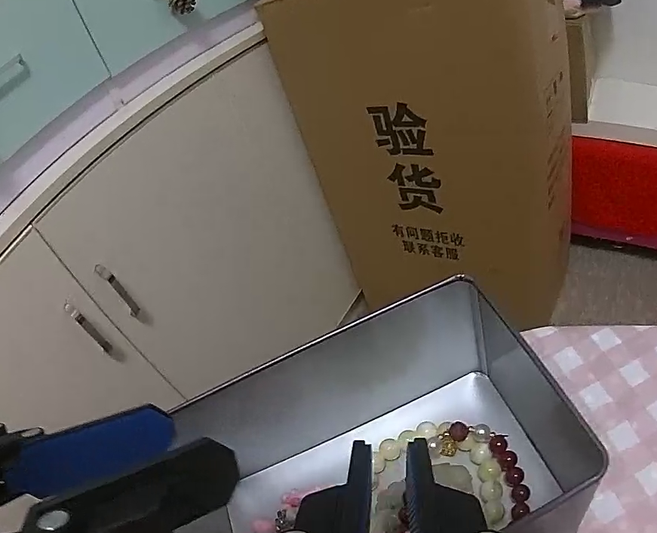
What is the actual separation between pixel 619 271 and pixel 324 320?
77.3cm

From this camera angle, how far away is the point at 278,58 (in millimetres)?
772

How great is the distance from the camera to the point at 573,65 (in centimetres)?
84.7

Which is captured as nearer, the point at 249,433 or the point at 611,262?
the point at 249,433

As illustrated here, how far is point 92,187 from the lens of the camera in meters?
0.58

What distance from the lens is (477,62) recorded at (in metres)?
0.59

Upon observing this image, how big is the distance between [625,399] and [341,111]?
2.325 ft

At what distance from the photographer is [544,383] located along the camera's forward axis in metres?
0.13

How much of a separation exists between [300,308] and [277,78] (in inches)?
18.82

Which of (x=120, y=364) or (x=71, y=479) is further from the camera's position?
(x=120, y=364)

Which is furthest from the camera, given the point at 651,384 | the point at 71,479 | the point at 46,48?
the point at 46,48

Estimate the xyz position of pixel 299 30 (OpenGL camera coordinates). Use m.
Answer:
(-0.057, 0.392, -0.702)

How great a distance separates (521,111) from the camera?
0.62 m

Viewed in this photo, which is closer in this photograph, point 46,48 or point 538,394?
point 538,394

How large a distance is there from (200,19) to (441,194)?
0.56m

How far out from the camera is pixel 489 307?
0.16m

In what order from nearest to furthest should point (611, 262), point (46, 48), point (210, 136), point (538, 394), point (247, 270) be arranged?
point (538, 394) → point (46, 48) → point (210, 136) → point (247, 270) → point (611, 262)

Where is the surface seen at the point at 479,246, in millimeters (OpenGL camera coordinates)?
(280, 42, -844)

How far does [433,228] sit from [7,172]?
2.455ft

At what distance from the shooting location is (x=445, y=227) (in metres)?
0.86

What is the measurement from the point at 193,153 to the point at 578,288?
3.091ft

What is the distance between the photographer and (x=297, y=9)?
67.4cm

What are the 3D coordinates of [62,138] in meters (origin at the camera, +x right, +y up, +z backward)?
(-0.419, 0.213, -0.629)
